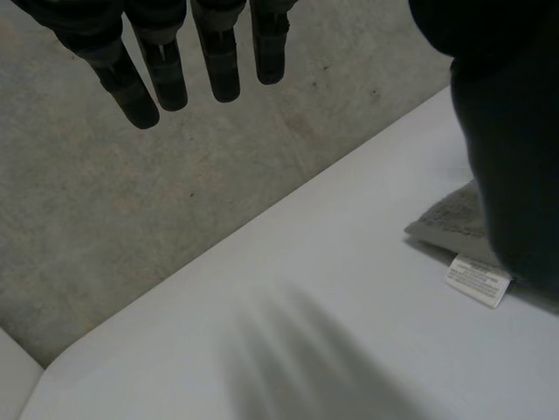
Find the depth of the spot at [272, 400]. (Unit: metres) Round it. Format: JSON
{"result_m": 0.24}
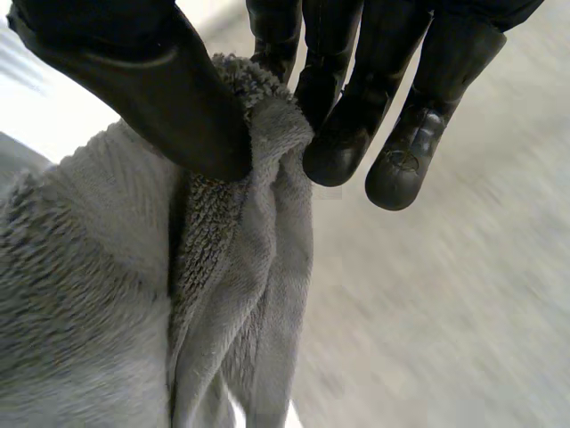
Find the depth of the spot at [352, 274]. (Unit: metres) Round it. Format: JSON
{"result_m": 0.57}
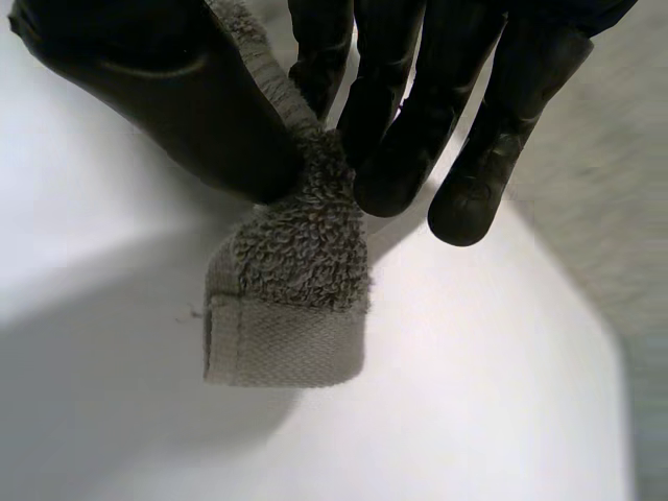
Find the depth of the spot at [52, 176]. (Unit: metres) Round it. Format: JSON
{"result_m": 0.20}
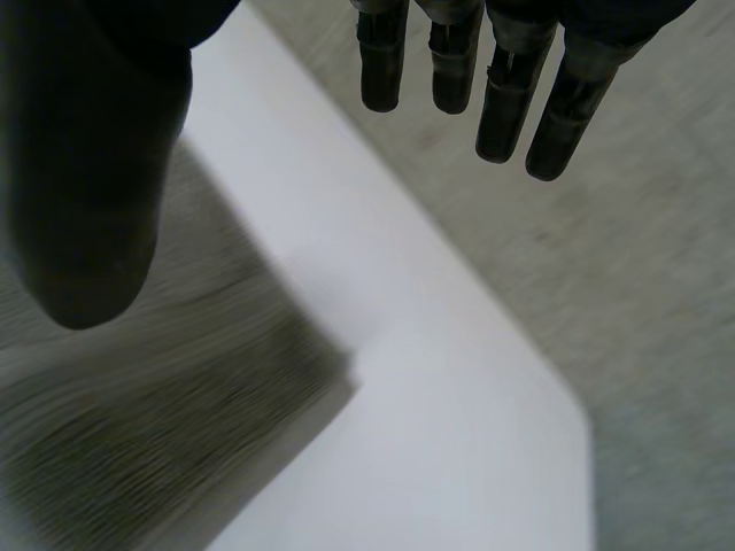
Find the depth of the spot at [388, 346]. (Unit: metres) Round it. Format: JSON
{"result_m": 0.41}
